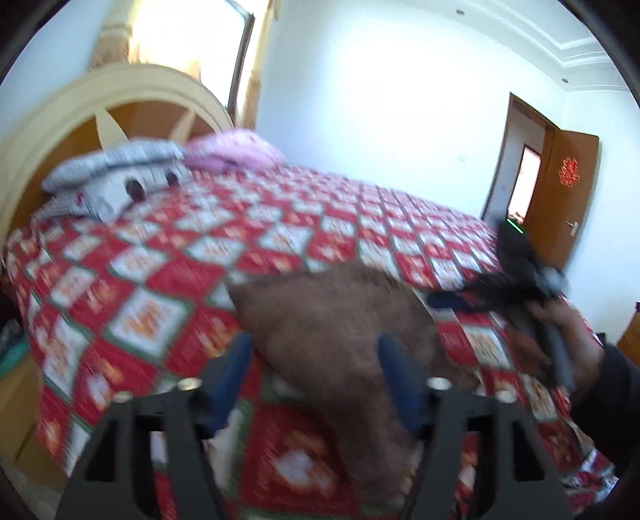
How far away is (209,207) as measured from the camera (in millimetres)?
543

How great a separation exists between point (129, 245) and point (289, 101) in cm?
221.0

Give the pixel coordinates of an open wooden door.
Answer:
(568,200)

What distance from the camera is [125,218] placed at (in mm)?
399

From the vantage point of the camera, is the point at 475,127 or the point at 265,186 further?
the point at 475,127

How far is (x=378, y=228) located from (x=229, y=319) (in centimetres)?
51.6

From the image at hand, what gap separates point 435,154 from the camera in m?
1.919

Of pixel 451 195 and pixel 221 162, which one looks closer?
pixel 221 162

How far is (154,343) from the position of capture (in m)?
0.186

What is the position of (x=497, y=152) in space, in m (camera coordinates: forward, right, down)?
(1.736, 1.886, -1.216)

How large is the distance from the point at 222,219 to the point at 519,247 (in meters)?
0.515

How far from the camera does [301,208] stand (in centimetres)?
65.9

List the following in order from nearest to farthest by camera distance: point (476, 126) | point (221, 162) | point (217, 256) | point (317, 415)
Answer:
point (317, 415) < point (217, 256) < point (221, 162) < point (476, 126)

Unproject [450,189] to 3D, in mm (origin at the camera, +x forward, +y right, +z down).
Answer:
(2030, 1357, -813)

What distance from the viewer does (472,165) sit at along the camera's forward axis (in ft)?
6.148

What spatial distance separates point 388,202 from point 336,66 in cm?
174.5

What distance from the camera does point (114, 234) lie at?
33.6cm

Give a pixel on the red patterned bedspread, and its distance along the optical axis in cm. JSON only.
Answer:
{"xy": [160, 280], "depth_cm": 26.3}

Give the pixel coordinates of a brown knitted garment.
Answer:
(340,320)

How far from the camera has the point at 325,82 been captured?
5.786 ft
